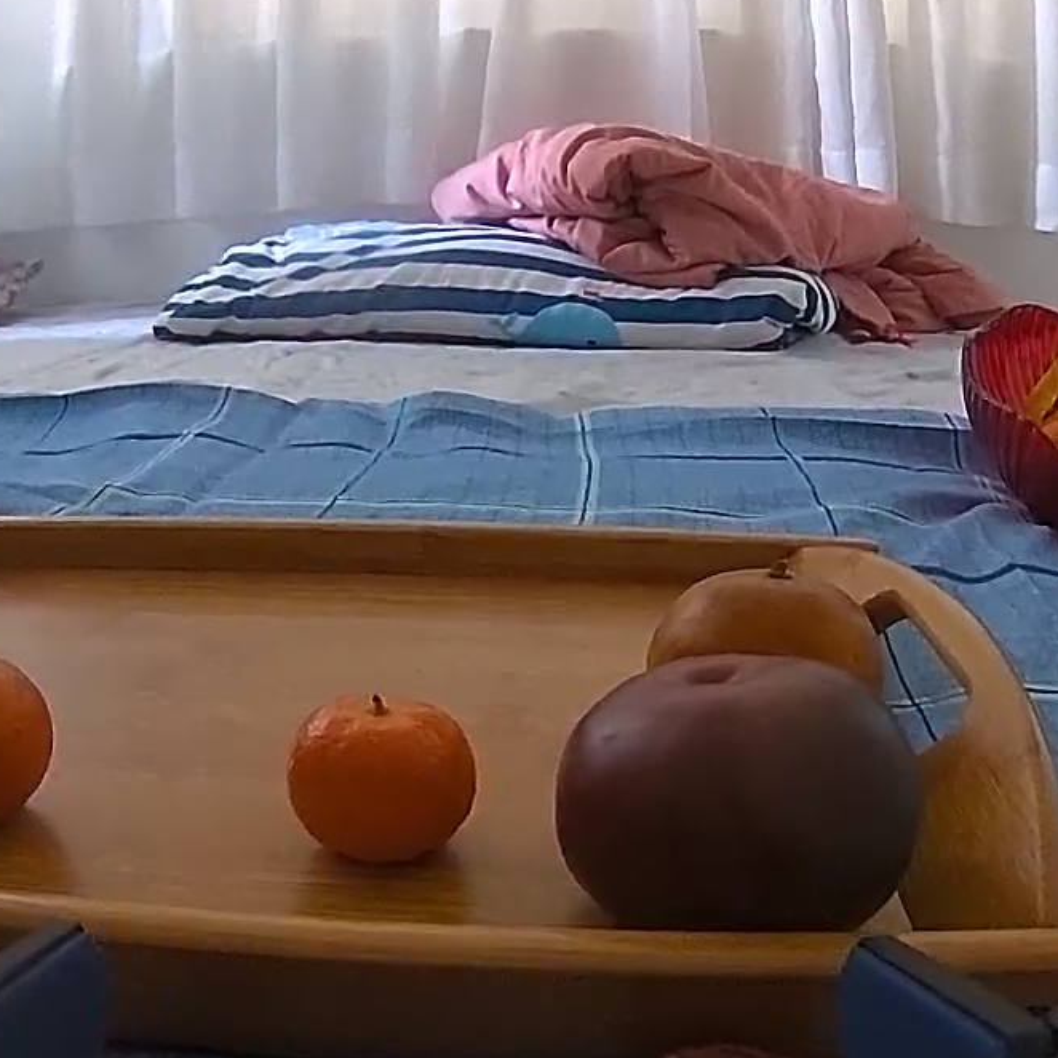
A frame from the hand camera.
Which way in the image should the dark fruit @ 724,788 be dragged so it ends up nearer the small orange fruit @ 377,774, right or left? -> Left.
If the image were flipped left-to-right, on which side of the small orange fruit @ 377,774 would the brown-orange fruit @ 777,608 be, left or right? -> Left.
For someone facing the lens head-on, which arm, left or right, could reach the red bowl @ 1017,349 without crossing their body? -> Left.
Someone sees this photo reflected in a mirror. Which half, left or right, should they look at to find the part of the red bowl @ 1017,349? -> Left.
